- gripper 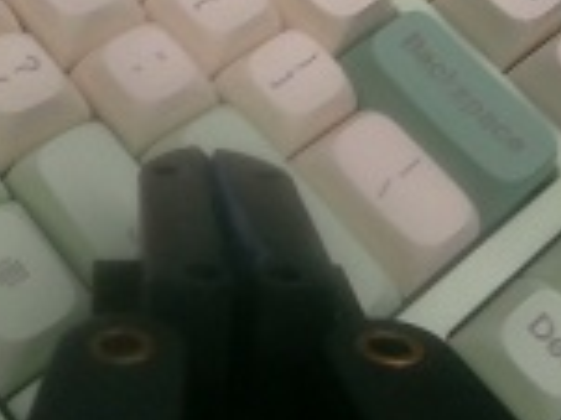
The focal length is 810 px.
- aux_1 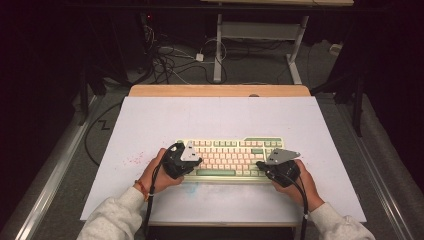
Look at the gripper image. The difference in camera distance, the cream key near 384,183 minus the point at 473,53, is -2.0 centimetres.
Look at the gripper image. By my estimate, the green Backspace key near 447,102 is 13.5 centimetres from the camera.
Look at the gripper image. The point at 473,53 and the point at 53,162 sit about 7.7 centimetres from each other.
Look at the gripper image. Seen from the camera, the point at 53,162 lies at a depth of 11.1 centimetres.
